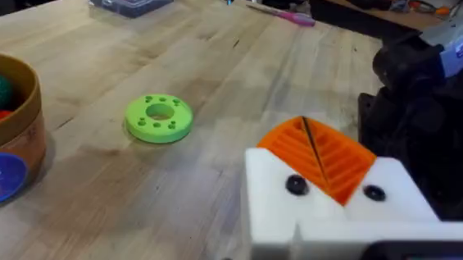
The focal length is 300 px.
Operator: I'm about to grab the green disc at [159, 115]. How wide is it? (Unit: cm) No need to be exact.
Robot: About 9 centimeters.
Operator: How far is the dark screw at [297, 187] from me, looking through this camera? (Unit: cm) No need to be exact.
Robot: It's roughly 11 centimeters from the lens.
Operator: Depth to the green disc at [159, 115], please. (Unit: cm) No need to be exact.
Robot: That's 42 centimeters.
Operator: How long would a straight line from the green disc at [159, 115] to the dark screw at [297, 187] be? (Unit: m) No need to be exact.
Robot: About 0.34 meters apart.
